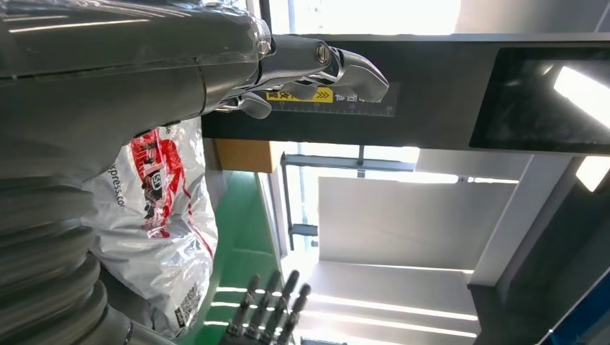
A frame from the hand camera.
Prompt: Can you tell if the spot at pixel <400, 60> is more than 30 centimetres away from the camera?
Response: Yep

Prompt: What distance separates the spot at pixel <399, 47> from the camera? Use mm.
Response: 386 millimetres

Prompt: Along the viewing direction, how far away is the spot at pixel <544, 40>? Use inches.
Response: 14.4 inches

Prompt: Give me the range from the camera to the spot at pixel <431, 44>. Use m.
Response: 0.380 metres

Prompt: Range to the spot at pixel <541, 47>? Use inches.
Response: 14.5 inches

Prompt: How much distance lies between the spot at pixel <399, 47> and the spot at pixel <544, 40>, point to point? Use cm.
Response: 16.8 centimetres

